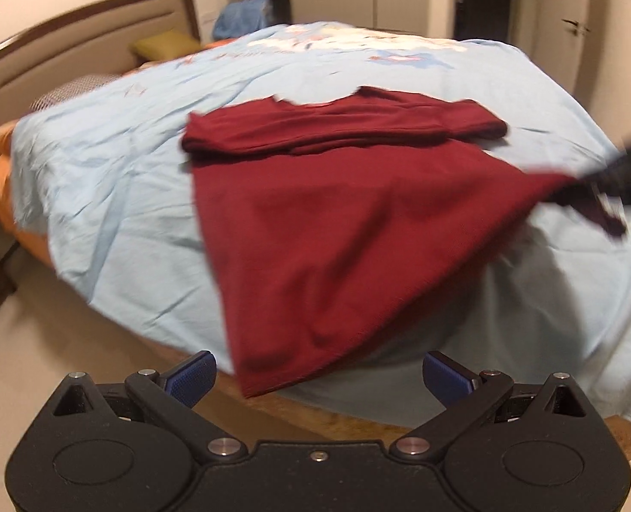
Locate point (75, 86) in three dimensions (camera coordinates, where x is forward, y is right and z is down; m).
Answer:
(1.018, -1.097, -0.802)

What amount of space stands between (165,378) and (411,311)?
18.7cm

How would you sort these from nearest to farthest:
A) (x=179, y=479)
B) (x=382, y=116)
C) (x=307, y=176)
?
1. (x=179, y=479)
2. (x=307, y=176)
3. (x=382, y=116)

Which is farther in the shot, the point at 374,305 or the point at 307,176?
the point at 307,176

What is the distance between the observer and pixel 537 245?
0.268 meters

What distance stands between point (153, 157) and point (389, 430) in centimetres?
48.2

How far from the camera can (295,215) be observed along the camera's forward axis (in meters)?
0.306

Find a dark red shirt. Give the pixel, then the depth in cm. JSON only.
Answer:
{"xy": [337, 221], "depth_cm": 29.3}

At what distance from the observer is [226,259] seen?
0.298 meters

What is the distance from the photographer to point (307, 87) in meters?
0.645

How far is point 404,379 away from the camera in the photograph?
0.250 meters

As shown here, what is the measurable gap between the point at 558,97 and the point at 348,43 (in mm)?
867

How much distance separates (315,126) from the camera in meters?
0.438

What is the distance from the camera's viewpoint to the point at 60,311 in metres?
0.998

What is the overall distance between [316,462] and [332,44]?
4.733 ft

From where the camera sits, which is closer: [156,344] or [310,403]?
[310,403]

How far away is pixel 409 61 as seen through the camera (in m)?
0.814

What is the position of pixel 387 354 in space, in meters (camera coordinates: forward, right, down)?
(0.254, 0.060, 0.081)

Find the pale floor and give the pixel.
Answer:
[36,324]

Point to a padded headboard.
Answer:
(79, 53)
